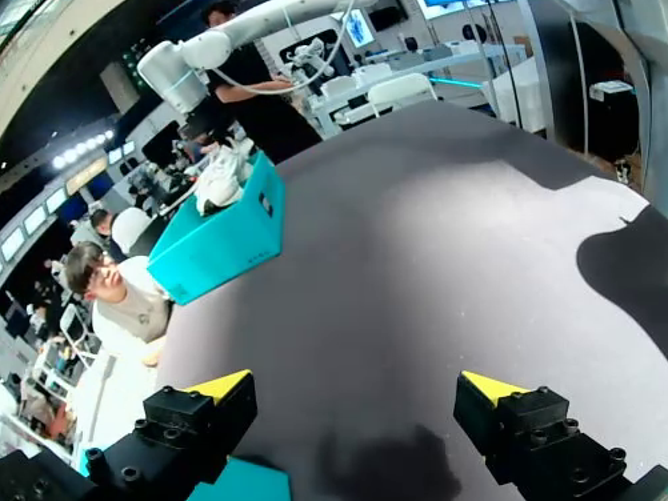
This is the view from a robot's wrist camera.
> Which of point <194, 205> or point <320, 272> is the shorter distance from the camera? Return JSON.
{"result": "point <320, 272>"}
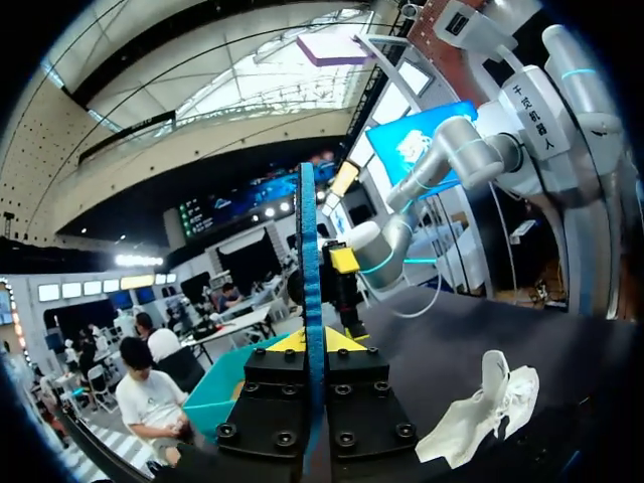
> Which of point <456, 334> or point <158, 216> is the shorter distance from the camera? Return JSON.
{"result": "point <456, 334>"}
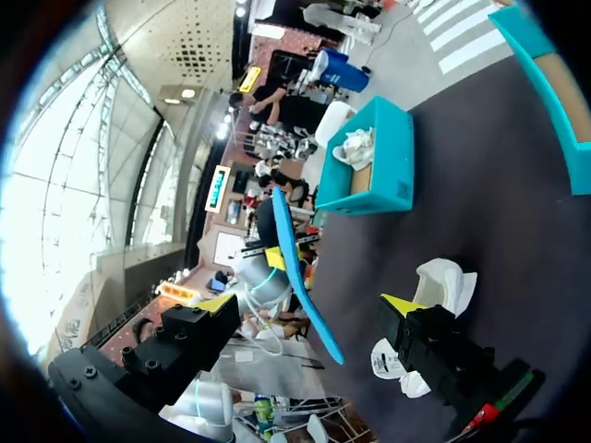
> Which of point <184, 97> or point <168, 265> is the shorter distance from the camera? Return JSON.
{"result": "point <184, 97>"}
